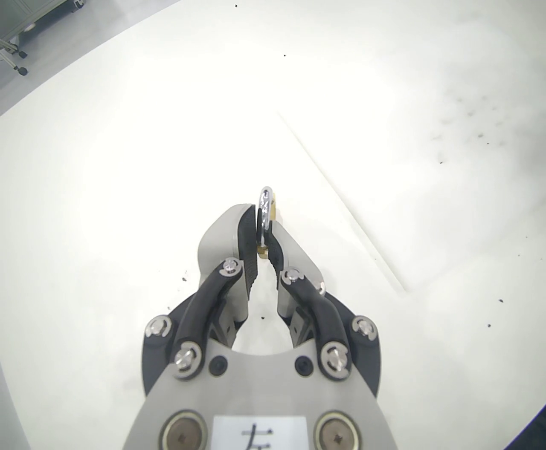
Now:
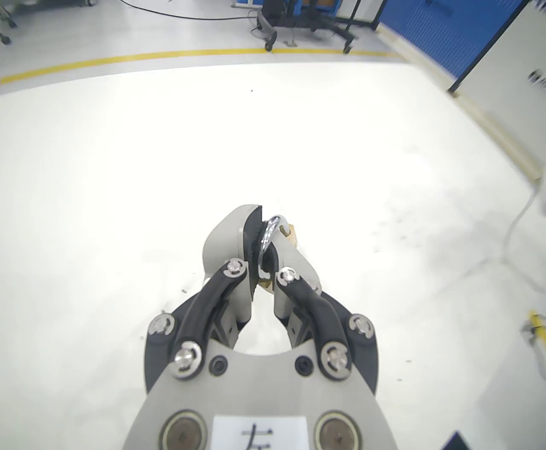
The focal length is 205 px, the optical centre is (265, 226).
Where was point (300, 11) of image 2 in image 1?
out of view
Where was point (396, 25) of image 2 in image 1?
out of view
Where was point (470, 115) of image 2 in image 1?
out of view
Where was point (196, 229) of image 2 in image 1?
[201, 186]
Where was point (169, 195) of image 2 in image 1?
[167, 157]
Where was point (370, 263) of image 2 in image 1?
[434, 180]
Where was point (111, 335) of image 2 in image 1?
[142, 308]
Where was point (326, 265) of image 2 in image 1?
[368, 194]
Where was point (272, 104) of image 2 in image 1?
[264, 12]
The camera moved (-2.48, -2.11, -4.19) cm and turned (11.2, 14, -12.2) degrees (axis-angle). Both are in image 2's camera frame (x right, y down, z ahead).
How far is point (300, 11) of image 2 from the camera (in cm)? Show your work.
Match in image 1: out of view, so can't triangulate
Depth ≈ 214.5 cm
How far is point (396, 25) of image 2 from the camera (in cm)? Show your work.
Match in image 1: out of view, so can't triangulate
Depth ≈ 249.3 cm
